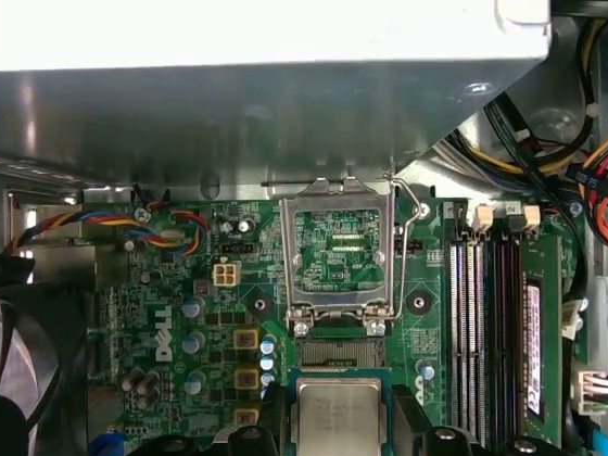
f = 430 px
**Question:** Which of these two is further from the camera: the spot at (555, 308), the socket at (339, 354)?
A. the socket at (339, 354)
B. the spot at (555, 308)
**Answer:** A. the socket at (339, 354)

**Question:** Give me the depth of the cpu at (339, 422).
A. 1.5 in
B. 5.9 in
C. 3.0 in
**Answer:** B. 5.9 in

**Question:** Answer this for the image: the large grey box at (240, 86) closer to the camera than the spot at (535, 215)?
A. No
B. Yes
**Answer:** B. Yes

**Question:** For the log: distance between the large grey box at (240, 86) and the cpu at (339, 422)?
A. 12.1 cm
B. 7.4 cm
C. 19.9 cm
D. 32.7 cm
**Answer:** A. 12.1 cm

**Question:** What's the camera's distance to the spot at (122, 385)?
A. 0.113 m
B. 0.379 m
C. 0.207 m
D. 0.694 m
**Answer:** C. 0.207 m

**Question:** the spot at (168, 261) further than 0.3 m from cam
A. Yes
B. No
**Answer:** B. No

